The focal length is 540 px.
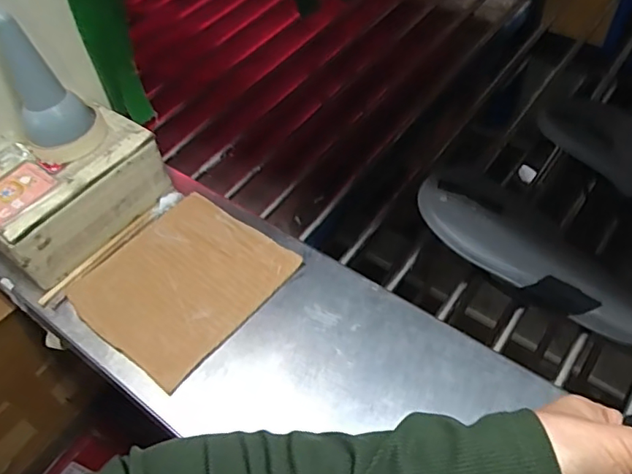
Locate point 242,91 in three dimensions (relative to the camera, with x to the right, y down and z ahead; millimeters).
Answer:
(-121, -238, 883)

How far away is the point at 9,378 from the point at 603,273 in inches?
29.55

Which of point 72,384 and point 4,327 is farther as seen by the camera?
point 72,384

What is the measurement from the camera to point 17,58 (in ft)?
1.756

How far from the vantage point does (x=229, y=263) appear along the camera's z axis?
0.592 metres

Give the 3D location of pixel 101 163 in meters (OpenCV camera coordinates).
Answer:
(-0.233, -0.080, 0.583)

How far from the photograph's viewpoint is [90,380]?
864mm

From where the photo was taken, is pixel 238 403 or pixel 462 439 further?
pixel 238 403

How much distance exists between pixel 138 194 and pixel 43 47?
0.183m

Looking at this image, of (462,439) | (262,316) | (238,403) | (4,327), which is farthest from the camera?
(4,327)

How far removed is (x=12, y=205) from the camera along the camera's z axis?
554mm

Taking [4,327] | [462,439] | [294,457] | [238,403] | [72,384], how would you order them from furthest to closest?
[72,384], [4,327], [238,403], [294,457], [462,439]

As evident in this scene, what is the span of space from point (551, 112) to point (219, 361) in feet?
1.551

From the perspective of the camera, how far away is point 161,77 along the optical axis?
0.905 meters

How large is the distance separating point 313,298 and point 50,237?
28.1 cm

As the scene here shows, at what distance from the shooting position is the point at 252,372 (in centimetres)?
51.4

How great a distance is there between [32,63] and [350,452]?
50.7cm

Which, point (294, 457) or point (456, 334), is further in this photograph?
point (456, 334)

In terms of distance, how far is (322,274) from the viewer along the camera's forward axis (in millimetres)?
584

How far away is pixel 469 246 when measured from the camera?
0.565 m

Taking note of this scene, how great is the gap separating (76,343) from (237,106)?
473mm

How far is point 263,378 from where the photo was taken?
1.667ft

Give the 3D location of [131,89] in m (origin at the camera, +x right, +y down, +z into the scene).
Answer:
(-0.256, -0.204, 0.741)
